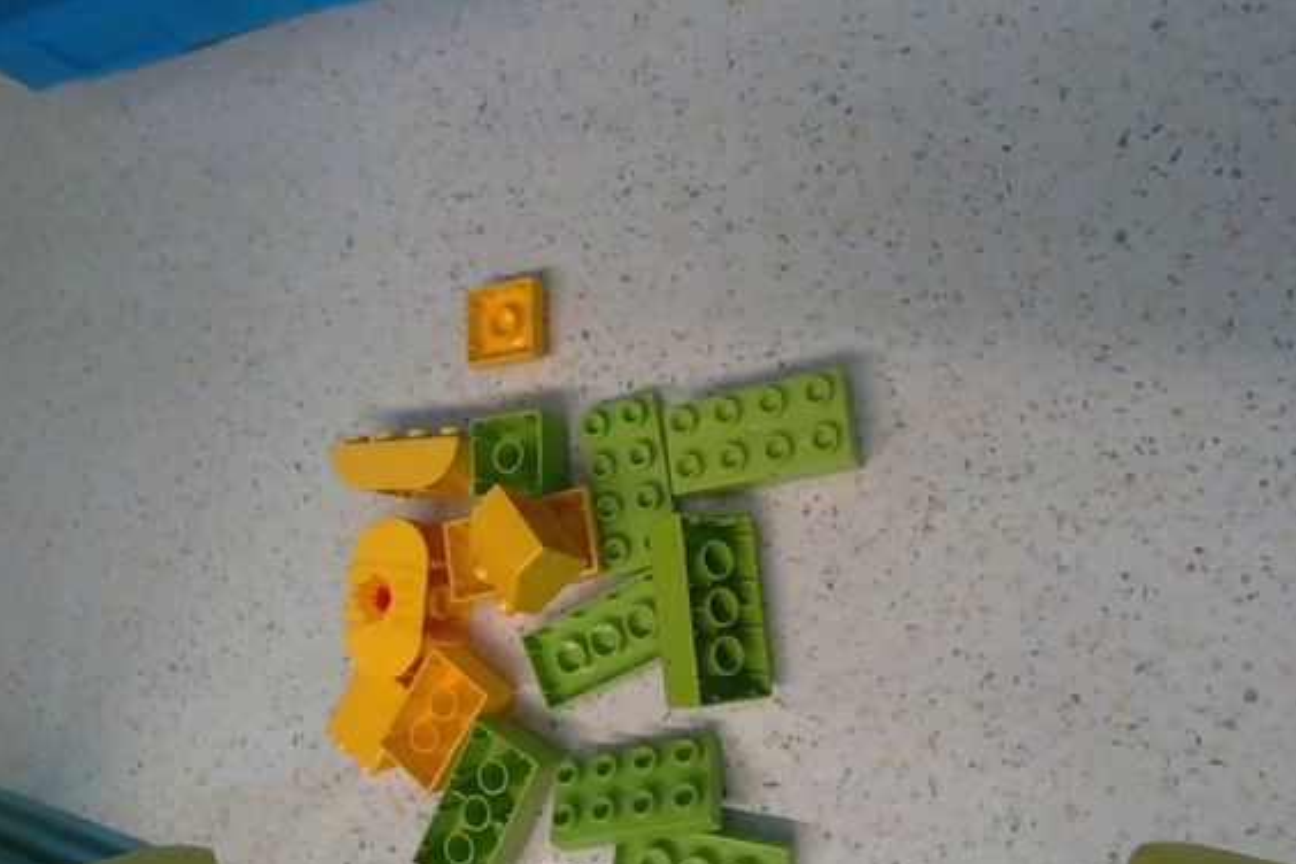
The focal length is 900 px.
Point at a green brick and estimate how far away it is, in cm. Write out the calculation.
Location: (649, 789)
Edges: (630, 748), (642, 837)
Span in the image = √((642 - 630)² + (837 - 748)²) = 90 px
Actual span ≈ 3.2 cm
Depth = focal length × actual span / span in the image = 900 × 3.2 / 90 = 32.0 cm
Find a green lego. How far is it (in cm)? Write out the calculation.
Location: (782, 430)
Edges: (668, 448), (853, 416)
Span in the image = √((853 - 668)² + (448 - 416)²) = 188 px
Actual span ≈ 6.5 cm
Depth = focal length × actual span / span in the image = 900 × 6.5 / 188 = 31.1 cm
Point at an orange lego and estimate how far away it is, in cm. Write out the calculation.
Location: (456, 690)
Edges: (398, 763), (481, 662)
Span in the image = √((481 - 398)² + (763 - 662)²) = 131 px
Actual span ≈ 5.3 cm
Depth = focal length × actual span / span in the image = 900 × 5.3 / 131 = 36.4 cm
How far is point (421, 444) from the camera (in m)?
0.346
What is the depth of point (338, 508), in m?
0.402
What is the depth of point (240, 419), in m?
0.430
